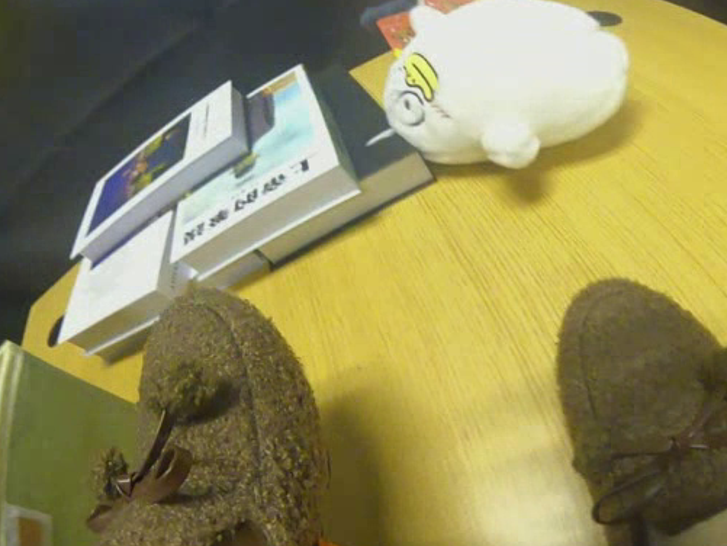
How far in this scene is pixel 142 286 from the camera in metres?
0.383

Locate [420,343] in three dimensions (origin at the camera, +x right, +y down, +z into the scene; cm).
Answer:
(3.7, 5.1, 30.2)

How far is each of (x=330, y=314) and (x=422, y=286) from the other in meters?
0.074

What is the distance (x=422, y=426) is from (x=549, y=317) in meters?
0.106

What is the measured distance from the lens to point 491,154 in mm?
307

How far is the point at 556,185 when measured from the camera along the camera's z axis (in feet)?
1.059

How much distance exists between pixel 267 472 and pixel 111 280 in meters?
0.384

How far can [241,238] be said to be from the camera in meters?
0.376

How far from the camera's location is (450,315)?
30.3 centimetres

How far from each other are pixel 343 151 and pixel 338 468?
27.6 cm

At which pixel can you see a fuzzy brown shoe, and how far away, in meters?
[225, 430], 0.126 meters

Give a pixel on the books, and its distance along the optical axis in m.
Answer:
[214, 208], 0.392 m

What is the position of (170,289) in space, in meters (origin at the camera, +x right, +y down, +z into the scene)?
(-0.165, 0.012, 0.386)

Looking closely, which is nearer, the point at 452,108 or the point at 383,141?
the point at 452,108

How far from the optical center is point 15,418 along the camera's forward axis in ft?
0.676

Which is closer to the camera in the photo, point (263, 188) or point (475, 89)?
point (475, 89)

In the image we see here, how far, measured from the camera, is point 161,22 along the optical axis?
547 mm

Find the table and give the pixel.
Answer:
[708, 215]

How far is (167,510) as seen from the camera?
112 millimetres

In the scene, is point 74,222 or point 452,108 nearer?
point 452,108
